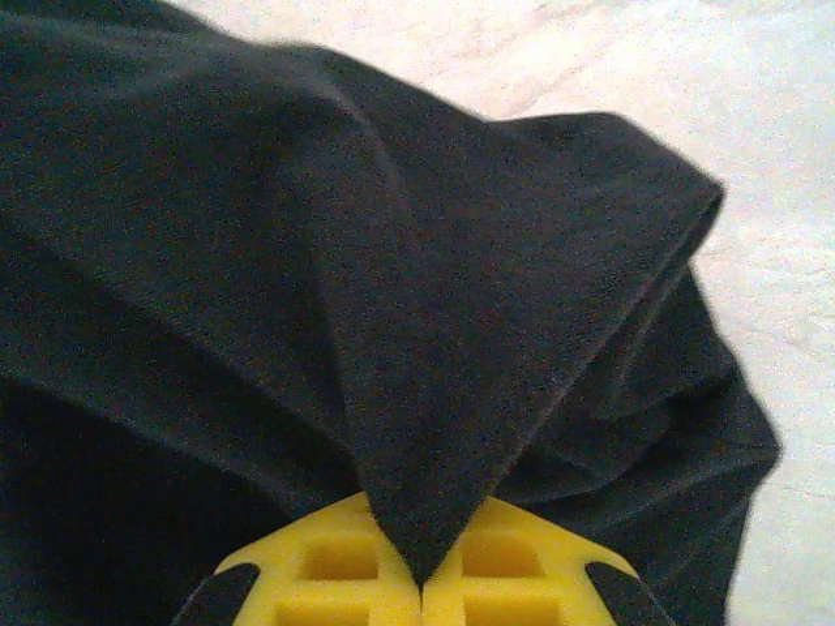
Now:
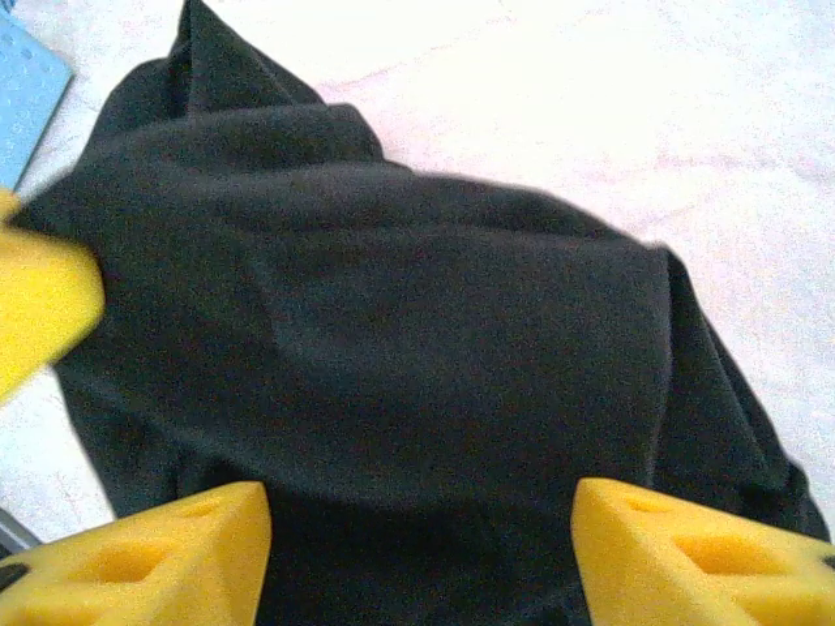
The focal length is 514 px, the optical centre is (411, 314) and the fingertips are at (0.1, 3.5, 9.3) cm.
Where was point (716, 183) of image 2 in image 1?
[605, 30]
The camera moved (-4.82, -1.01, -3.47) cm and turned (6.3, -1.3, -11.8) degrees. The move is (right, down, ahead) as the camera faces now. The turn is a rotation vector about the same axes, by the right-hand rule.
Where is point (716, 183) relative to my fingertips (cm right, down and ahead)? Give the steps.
Same point in image 1: (605, 30)
Lens distortion: small
Without the rotation = (605, 30) rotated by (-6.3, 1.3, 11.8) degrees = (655, 141)
Parallax in x = 655 − 716 = -61 px
Pixels from centre = 655 − 411 = 244 px
Depth = (focal length × move right − pixels from centre × move ahead) ÷ parallax = (514 × (-4.82) − 244 × (-3.47)) ÷ (-61) = (-2477.48 − (-846.68)) ÷ (-61) = -1630.8 ÷ (-61) = 26.7 cm
Right of the camera ≈ 16.0 cm
Down from the camera ≈ -6.9 cm
Offset = (right, down, depth) − fingertips = (16.0, -6.9, 26.7) − (0.1, 3.5, 9.3) = (15.9, -10.4, 17.4) cm
Is that point where the fingertips would close? no
